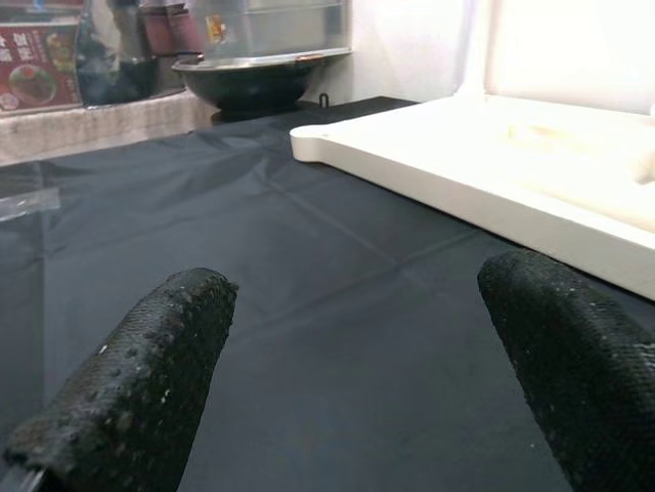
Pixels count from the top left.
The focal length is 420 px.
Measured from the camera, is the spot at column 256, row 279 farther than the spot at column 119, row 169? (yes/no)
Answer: no
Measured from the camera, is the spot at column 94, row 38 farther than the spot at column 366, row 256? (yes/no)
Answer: yes
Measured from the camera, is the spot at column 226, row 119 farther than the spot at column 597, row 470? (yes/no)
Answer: yes
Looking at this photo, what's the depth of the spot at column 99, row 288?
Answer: Looks like 30.6 cm.
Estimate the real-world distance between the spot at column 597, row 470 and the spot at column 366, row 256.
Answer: Best guess: 26.6 cm.
